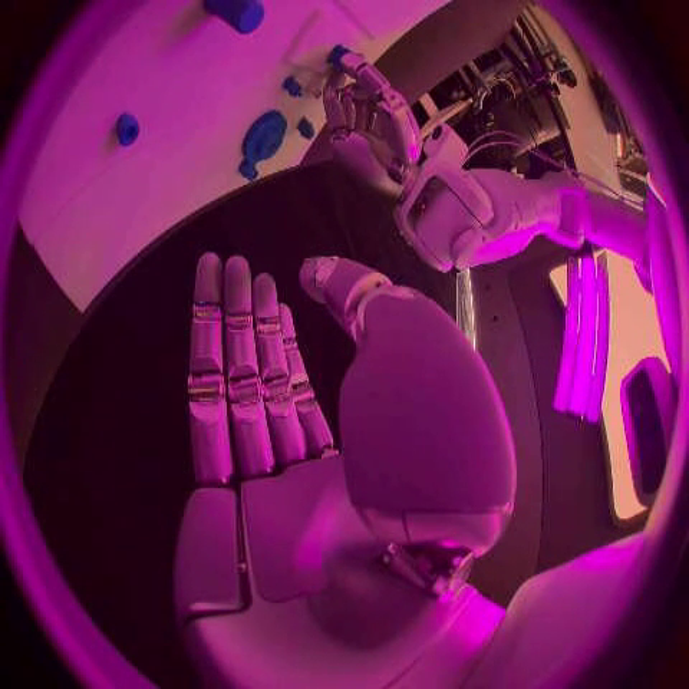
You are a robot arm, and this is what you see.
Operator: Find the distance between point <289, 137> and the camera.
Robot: The camera is 21.9cm from point <289, 137>.
